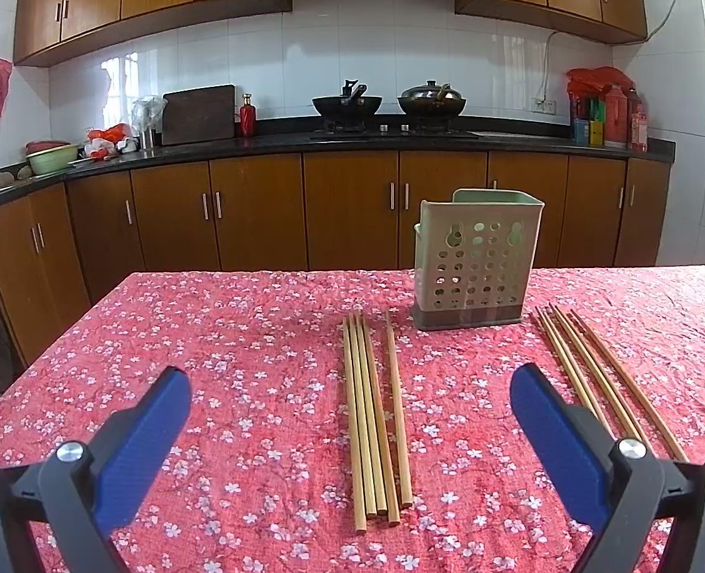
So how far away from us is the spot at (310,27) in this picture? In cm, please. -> That's 163.4 cm.
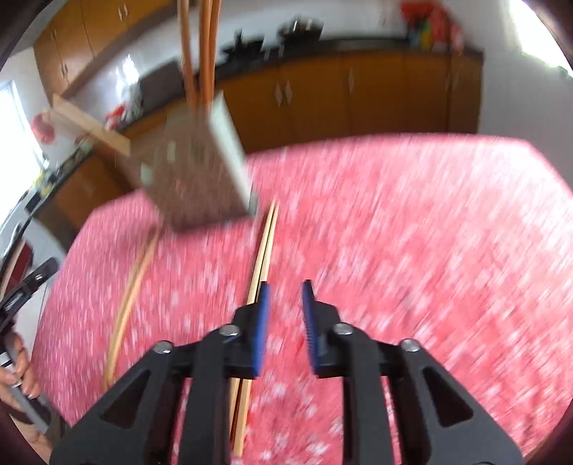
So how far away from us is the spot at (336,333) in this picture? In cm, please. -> That's 7.7 cm.
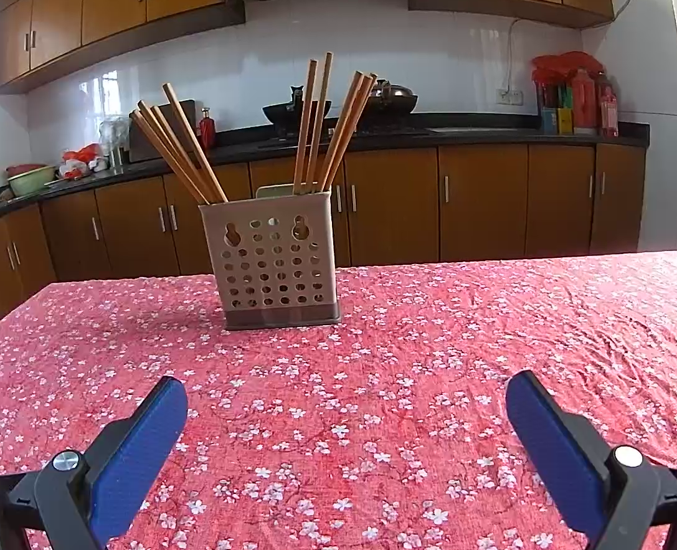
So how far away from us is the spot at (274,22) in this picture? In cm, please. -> That's 168.3 cm.
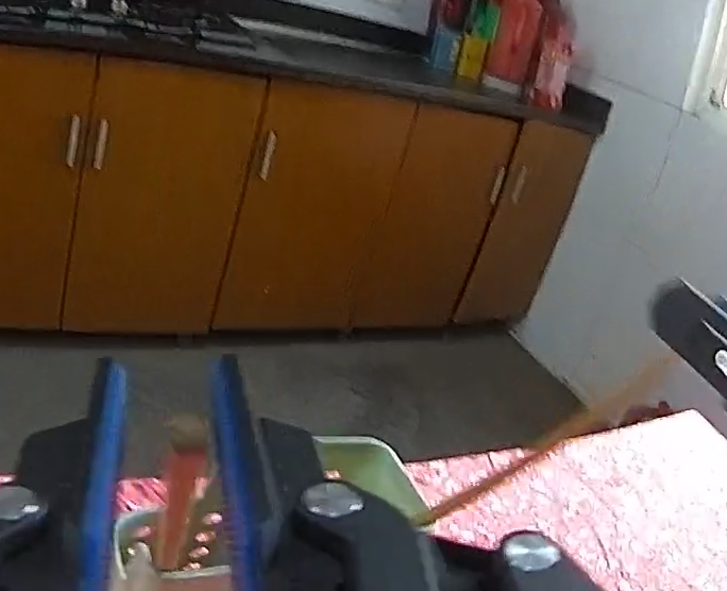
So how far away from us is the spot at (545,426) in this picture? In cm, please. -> That's 185.0 cm.
